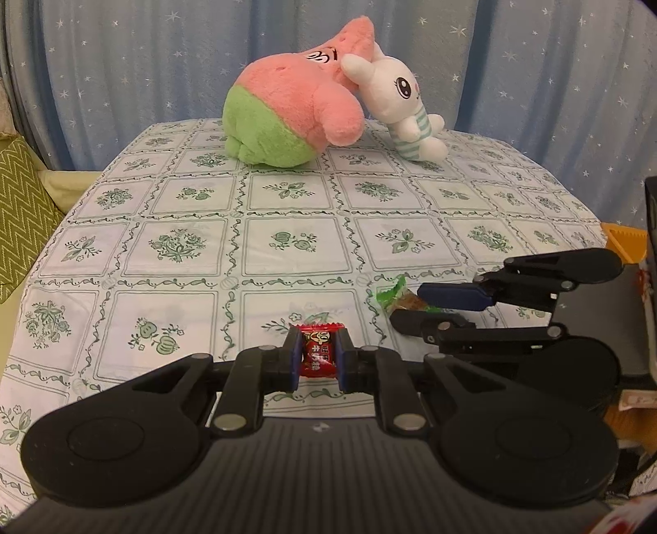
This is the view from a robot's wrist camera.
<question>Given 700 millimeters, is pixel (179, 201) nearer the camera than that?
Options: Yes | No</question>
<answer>Yes</answer>
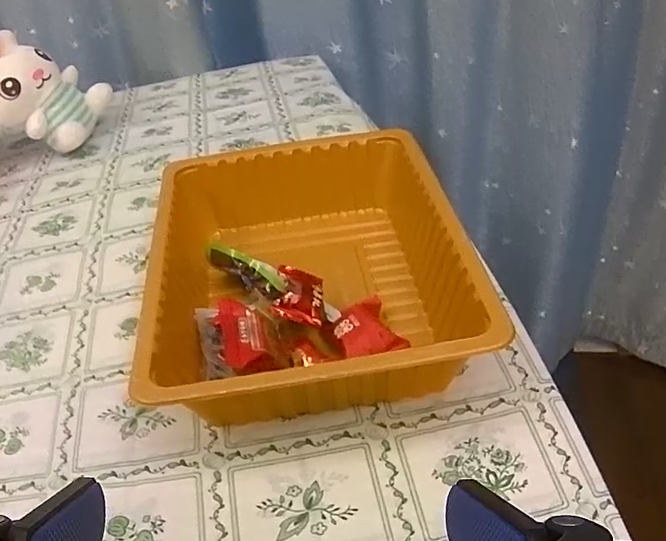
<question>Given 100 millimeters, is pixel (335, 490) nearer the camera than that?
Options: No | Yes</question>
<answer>No</answer>
